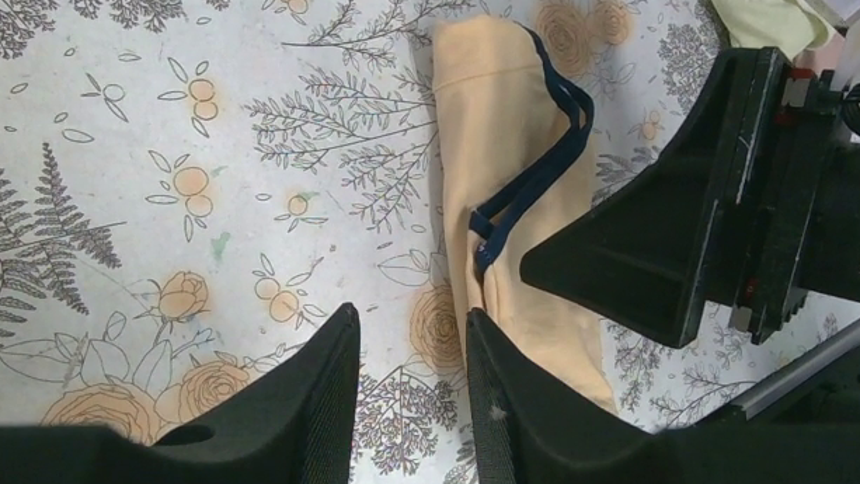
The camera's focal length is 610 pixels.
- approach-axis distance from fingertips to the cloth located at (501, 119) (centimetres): 14
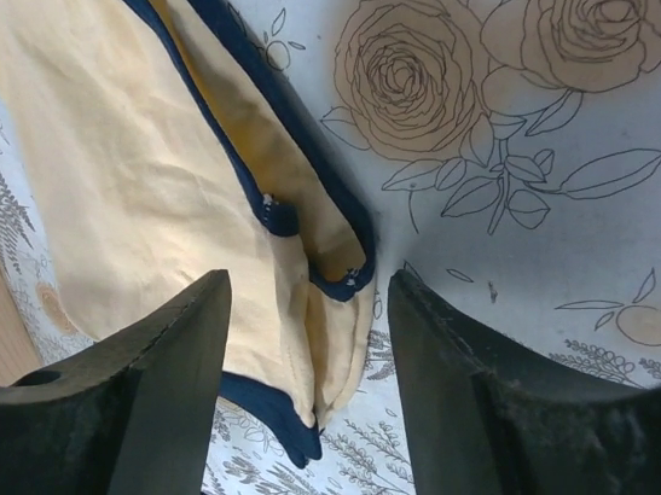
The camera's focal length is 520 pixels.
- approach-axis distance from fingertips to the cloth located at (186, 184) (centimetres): 4
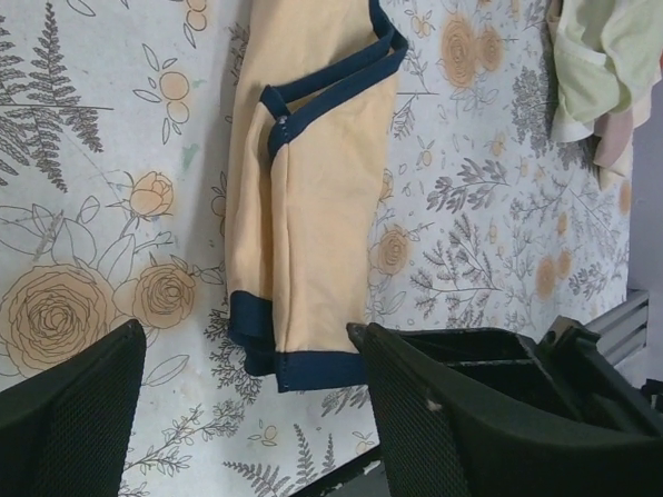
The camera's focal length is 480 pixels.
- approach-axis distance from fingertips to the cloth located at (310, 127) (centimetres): 9
